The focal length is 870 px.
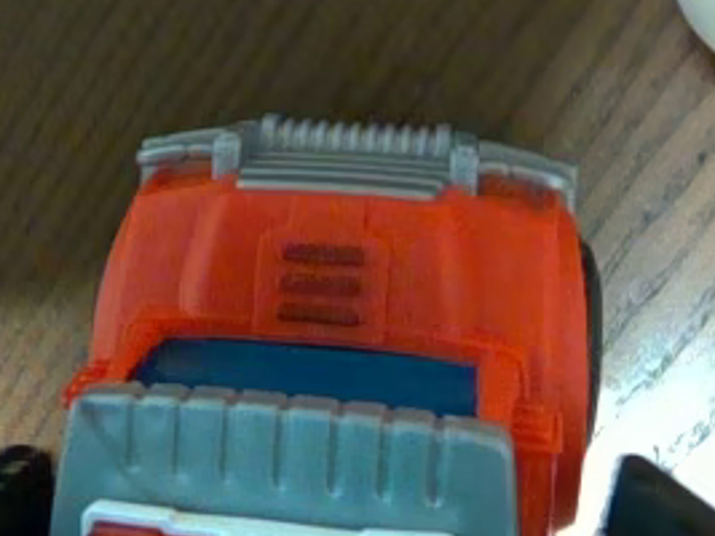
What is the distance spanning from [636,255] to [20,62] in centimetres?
9.9

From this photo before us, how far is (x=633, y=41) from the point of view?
123 mm

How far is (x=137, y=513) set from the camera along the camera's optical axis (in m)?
0.069

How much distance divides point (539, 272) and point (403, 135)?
0.024 meters

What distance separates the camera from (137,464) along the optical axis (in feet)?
0.230

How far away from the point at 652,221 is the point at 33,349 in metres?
0.100

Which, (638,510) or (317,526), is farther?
(638,510)

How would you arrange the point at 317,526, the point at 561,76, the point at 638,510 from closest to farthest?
the point at 317,526, the point at 638,510, the point at 561,76

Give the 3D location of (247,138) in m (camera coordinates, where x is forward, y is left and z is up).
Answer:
(0.101, 0.013, 0.015)

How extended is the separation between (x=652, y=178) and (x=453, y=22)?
0.036m

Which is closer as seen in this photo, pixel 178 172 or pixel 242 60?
pixel 178 172

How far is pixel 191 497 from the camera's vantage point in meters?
0.069

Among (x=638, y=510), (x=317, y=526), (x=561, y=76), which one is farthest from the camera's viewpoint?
(x=561, y=76)

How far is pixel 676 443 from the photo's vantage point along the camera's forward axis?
0.134 meters

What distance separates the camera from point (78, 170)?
0.444ft

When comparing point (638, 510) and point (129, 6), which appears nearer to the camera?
point (638, 510)

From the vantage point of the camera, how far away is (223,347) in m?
0.082

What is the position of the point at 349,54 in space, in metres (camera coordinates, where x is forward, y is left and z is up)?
(0.127, 0.001, 0.032)

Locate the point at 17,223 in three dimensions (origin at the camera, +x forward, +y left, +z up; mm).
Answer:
(138, 55, 7)

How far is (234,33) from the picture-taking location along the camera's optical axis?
128mm

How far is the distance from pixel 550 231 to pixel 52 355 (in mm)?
87

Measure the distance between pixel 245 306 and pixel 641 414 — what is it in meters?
0.075

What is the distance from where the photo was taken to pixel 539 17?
12.3cm
